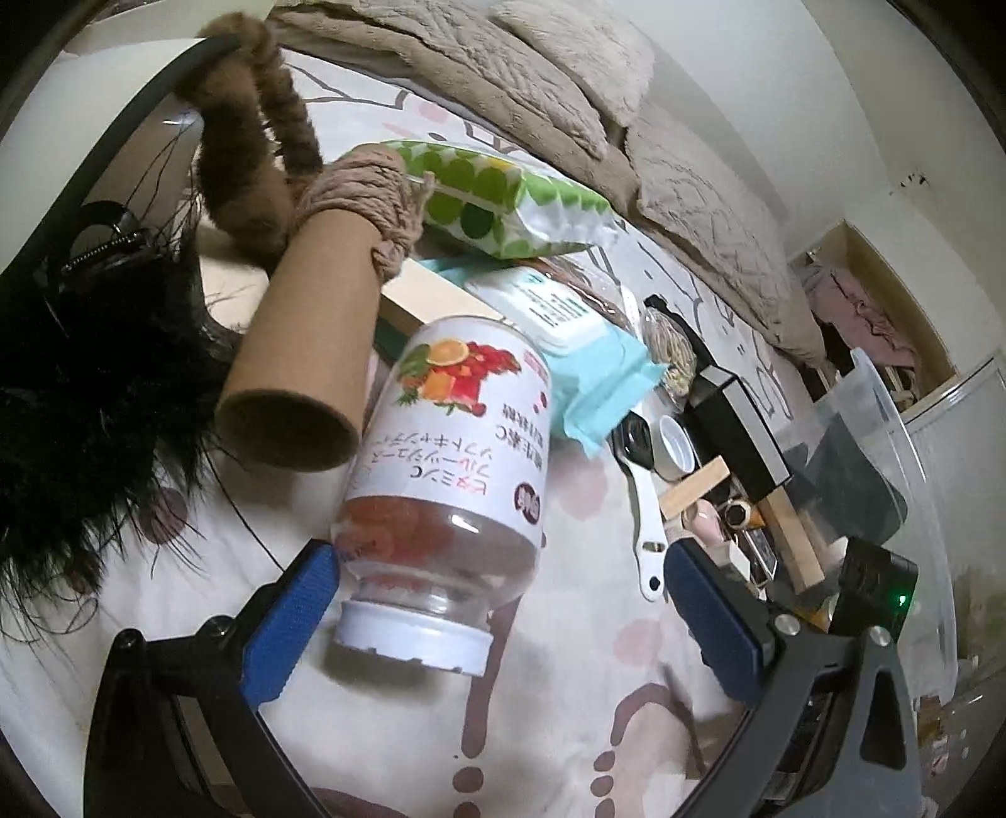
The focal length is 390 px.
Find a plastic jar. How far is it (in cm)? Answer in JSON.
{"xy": [438, 526], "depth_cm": 8.9}
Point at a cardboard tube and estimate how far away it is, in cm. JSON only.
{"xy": [295, 390], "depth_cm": 8.1}
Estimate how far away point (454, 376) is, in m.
0.112
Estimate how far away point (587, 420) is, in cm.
17.6
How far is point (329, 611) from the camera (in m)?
0.114
